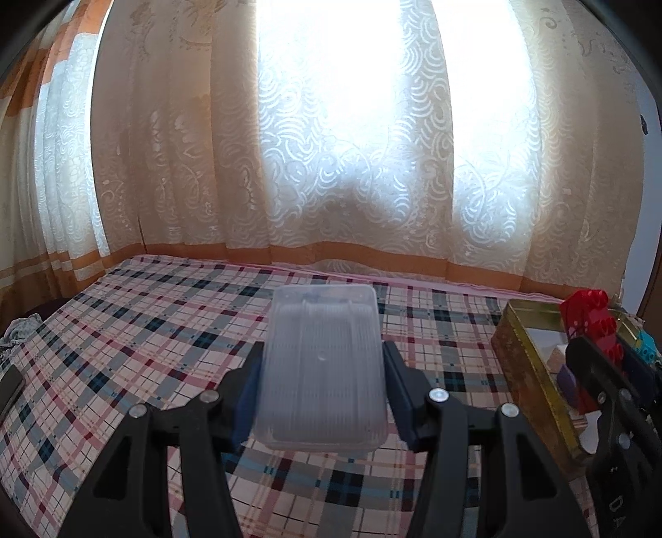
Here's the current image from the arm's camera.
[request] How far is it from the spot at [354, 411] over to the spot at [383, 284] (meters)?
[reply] 0.269 m
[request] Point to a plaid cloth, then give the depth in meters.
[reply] [166, 323], 0.262 m
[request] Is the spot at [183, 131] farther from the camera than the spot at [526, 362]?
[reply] yes
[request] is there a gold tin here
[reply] yes
